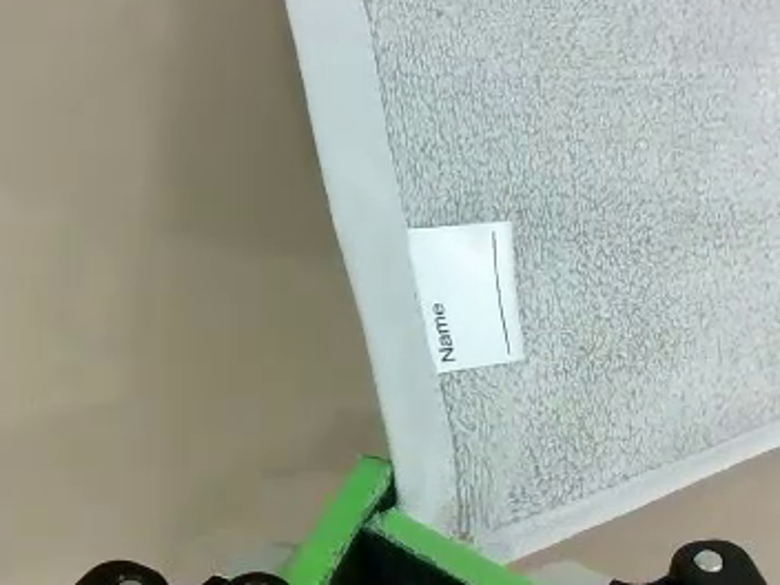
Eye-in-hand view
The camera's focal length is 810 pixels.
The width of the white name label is 2.7 cm.
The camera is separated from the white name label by 21.4 cm.
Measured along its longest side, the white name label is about 3.9 cm.
